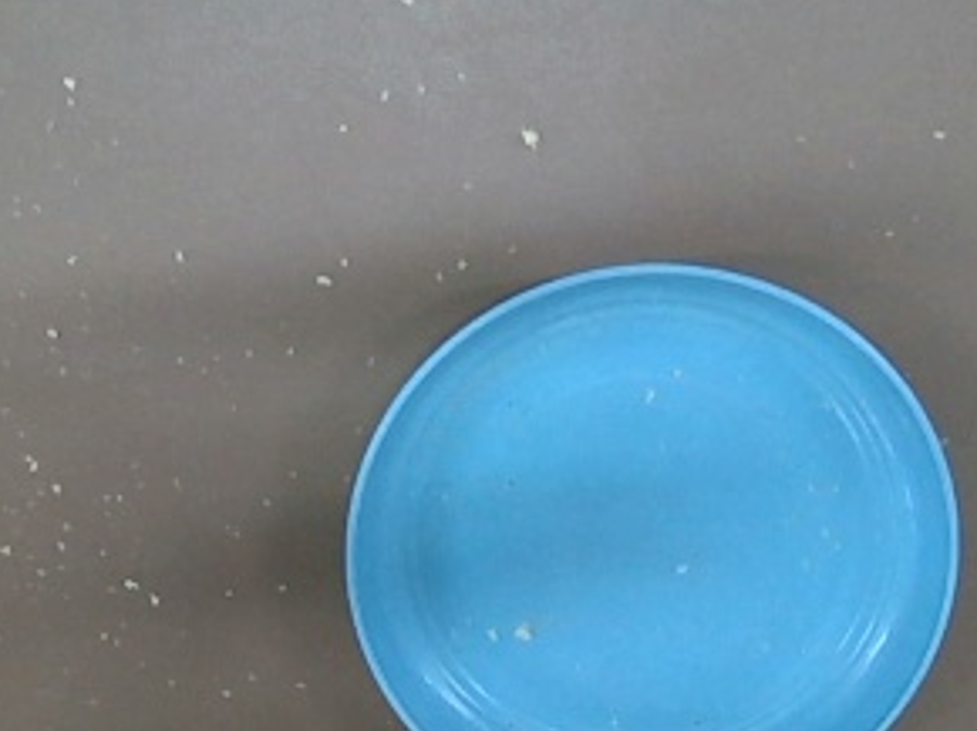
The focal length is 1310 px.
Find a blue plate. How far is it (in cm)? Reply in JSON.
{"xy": [658, 537], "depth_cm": 44.2}
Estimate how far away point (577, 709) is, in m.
0.46
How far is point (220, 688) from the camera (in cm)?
47.2
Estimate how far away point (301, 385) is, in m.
0.44
